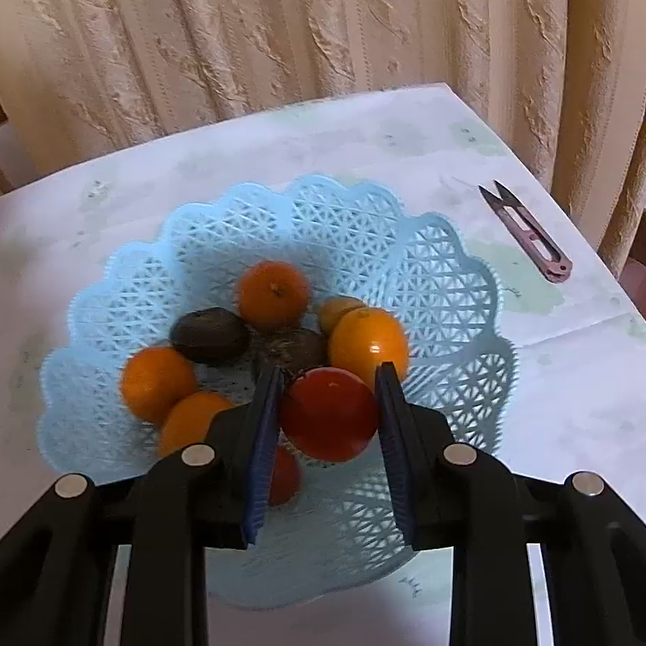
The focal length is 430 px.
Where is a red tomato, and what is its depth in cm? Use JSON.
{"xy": [327, 414], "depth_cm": 10.8}
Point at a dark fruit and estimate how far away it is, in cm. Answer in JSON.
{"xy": [212, 336], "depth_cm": 20.8}
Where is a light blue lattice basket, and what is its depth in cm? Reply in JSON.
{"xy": [354, 243], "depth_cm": 23.4}
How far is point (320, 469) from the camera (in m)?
0.177
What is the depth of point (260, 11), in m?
0.559
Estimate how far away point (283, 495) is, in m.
0.158
